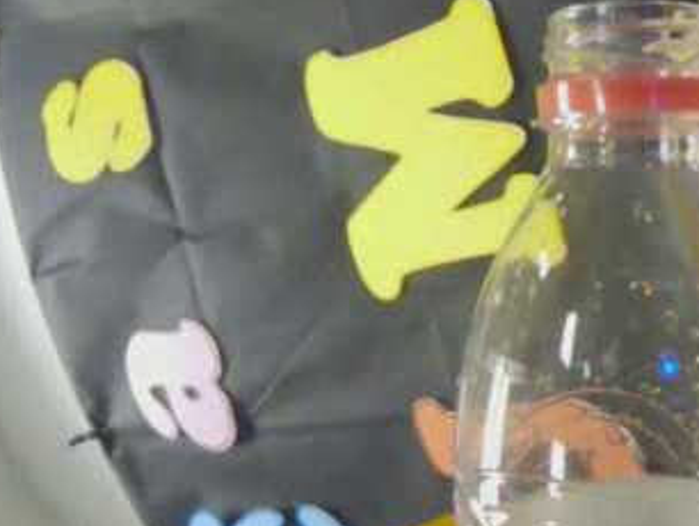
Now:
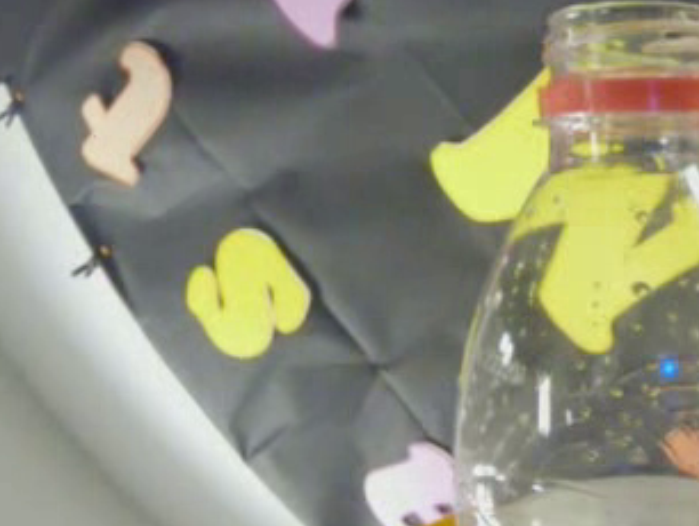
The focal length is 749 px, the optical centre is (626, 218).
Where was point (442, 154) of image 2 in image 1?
[319, 61]
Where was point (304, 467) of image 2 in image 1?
[81, 306]
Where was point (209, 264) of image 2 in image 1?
[76, 81]
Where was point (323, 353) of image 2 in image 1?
[140, 202]
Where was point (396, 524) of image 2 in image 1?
[136, 391]
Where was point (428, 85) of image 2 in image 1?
out of view
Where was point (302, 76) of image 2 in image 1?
out of view
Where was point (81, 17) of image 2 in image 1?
out of view
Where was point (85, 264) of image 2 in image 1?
out of view
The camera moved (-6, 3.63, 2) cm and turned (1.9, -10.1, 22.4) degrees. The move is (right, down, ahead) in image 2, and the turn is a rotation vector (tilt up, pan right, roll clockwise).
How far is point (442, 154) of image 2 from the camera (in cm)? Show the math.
In image 1: (319, 61)
Lens distortion: too large to triangulate
Estimated depth: about 94.5 cm
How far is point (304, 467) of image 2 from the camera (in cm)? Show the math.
In image 1: (81, 306)
Lens distortion: too large to triangulate
Estimated depth: about 120.8 cm
